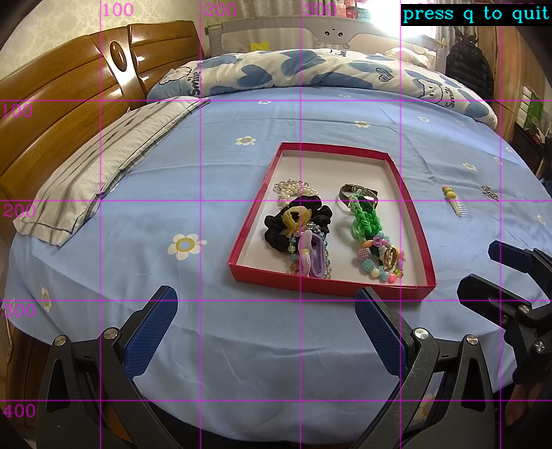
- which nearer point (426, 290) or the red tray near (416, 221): point (426, 290)
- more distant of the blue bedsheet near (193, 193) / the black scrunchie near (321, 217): blue bedsheet
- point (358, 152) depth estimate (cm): 36.2
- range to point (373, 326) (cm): 8.5
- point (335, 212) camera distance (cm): 27.8
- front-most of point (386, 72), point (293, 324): point (293, 324)
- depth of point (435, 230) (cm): 23.8
